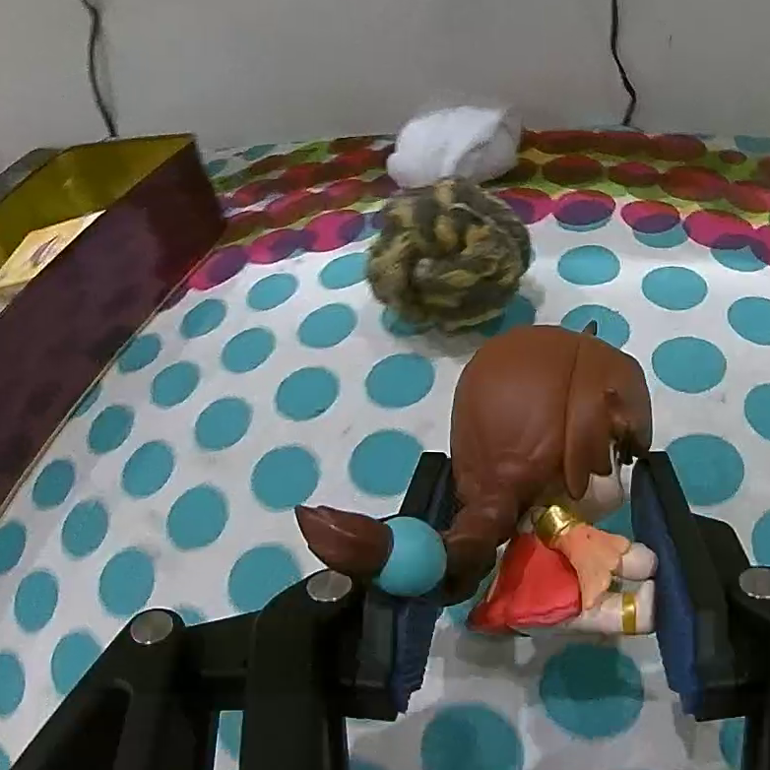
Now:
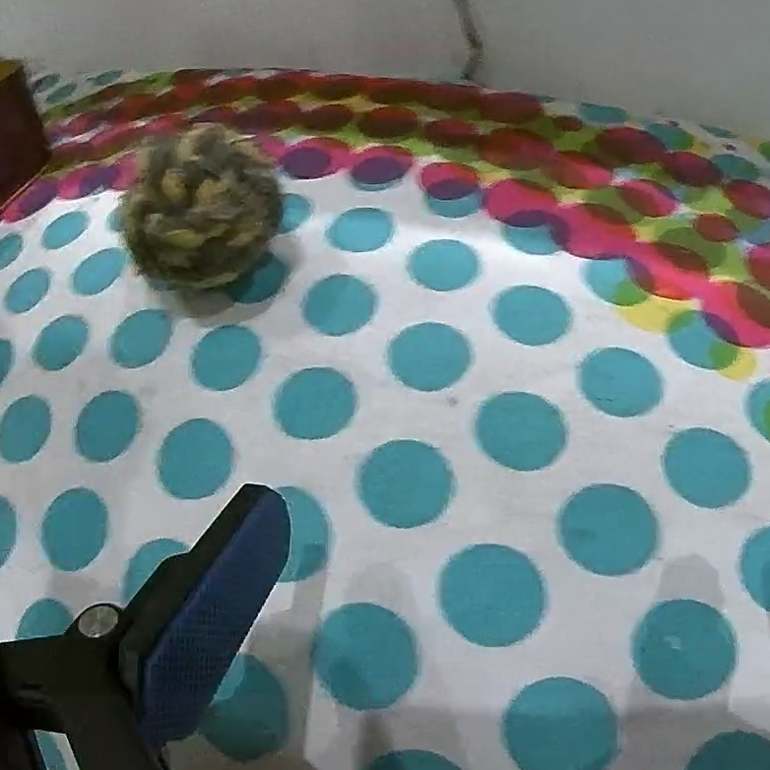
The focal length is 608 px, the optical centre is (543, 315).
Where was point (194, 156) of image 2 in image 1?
[456, 203]
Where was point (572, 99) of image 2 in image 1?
[727, 135]
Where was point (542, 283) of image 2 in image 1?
[760, 293]
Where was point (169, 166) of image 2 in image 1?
[439, 214]
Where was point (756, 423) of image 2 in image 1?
out of view
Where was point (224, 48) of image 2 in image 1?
[376, 116]
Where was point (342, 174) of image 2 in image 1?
[550, 219]
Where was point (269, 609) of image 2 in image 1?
hidden
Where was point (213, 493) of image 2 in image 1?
hidden
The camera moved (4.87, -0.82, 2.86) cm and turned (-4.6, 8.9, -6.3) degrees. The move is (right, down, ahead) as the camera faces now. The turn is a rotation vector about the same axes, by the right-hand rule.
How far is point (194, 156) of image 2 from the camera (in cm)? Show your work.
In image 1: (456, 203)
Lens distortion: too large to triangulate
Depth by eye ~ 14.8 cm
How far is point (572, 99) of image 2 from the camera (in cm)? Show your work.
In image 1: (727, 135)
Lens distortion: too large to triangulate
Depth by eye ~ 29.7 cm
